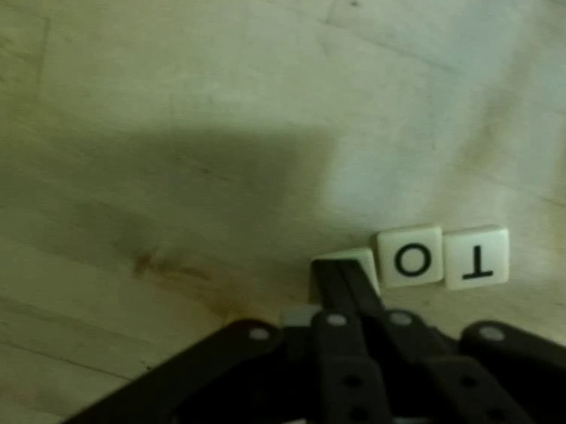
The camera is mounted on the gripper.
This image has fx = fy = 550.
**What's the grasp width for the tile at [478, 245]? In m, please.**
0.019 meters.

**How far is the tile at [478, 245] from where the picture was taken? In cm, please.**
16.7 centimeters.

